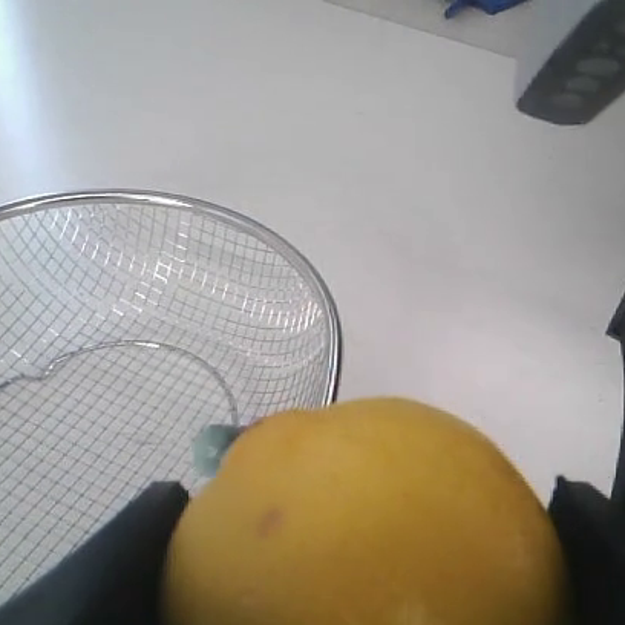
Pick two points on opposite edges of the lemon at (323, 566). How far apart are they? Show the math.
Actual size ≈ 5.0 cm
Opposite edges: (167, 566), (561, 566)
Size in the image = 561 − 167 = 394 px
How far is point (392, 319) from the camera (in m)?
0.412
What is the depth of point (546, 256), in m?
0.460
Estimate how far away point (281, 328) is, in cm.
33.5
